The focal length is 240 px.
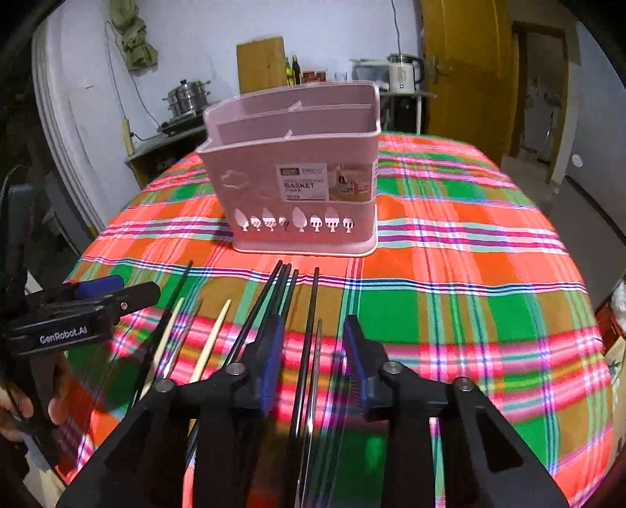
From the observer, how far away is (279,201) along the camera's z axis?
0.192 m

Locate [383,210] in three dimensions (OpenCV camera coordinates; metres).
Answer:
(0.080, -0.057, 0.254)

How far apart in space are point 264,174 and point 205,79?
66.58 inches

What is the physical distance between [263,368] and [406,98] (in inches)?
68.63

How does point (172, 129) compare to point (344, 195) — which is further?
point (172, 129)

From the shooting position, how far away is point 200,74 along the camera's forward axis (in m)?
1.135

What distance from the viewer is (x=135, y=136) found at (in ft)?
3.497

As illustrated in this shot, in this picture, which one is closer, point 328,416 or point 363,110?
point 328,416

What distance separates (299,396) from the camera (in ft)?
0.442

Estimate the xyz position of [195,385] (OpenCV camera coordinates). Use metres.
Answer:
(-0.041, 0.044, 0.071)

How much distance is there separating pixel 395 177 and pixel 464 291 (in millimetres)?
191

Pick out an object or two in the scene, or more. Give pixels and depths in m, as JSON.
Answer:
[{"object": "black chopstick", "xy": [311, 309], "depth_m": 0.179}]

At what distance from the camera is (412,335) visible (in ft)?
0.501

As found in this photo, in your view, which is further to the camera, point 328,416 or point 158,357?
point 158,357

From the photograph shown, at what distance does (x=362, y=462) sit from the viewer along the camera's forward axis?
0.099 metres

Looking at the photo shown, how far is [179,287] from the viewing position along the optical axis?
214 millimetres

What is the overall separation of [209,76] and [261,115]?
5.363 feet

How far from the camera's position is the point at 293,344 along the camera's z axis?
162 millimetres
